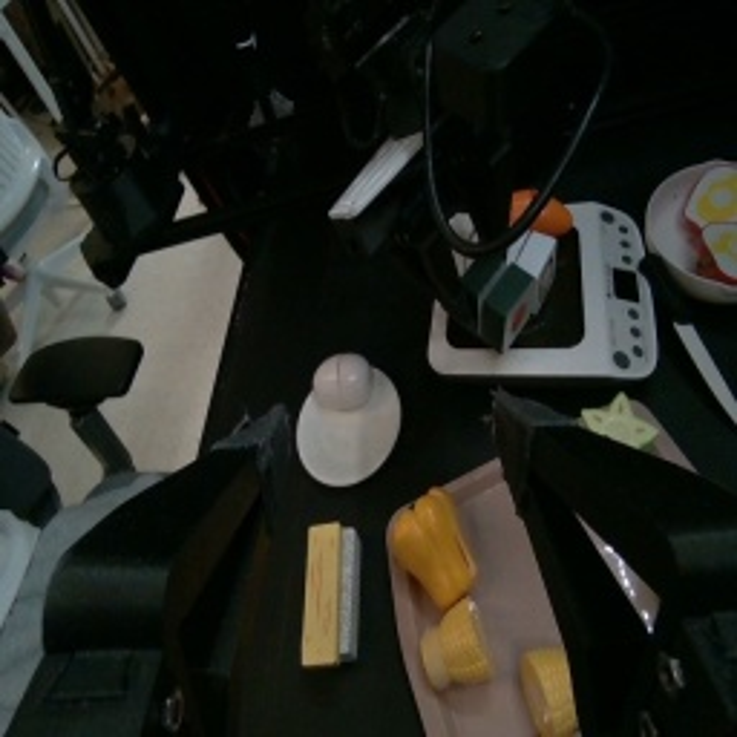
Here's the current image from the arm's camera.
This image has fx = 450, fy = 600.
I'd like the distance from the camera to the stove at (608,292). Give it in inches.

15.9 in

Distance between pixel (528,352) and the stove at (608,292) please
Give it in inches.

3.5 in

Does the white plate at (361,436) fall at a range of less than 7.7 in from the camera? True or false?

false

Give the depth of pixel (528,352) relative to the camera. Give it in inches.

15.4 in

What depth does the camera see pixel (355,692) at? Give it in inches.

12.7 in

Work out how far pixel (7,588) is from the camera's viewpoint. Give it in inches.

21.5 in

So which is further, pixel (289,387) or pixel (410,643)?

pixel (289,387)

When you look at this photo, can you tell me which of the two, pixel (505,654) or pixel (70,272), is positioned farther away from the camera that took it?

pixel (70,272)

